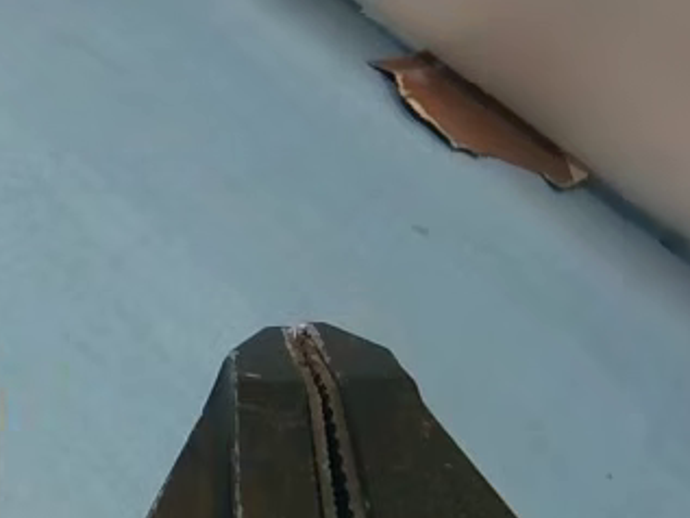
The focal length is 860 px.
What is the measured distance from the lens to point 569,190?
50.0cm

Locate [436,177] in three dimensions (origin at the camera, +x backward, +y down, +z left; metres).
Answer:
(-0.455, -0.041, -0.045)

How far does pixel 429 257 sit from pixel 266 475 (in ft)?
1.097

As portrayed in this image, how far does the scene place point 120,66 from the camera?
391 millimetres

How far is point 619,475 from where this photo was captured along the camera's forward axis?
354 mm

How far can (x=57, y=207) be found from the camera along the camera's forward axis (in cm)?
31.0

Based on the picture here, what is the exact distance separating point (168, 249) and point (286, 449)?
0.259 meters

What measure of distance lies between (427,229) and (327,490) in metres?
0.351

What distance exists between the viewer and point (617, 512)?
34.0 cm

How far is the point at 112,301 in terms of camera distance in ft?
0.960

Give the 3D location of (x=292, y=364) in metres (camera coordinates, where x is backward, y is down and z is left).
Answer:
(-0.084, 0.010, 0.005)

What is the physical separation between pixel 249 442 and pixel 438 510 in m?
0.016

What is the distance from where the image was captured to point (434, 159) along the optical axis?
0.466 m

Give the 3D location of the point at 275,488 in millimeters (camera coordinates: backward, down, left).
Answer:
(-69, 18, 6)

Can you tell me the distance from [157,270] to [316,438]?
0.809ft

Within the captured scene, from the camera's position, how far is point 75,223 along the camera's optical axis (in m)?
0.309

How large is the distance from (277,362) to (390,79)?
1.419 feet

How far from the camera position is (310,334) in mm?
91
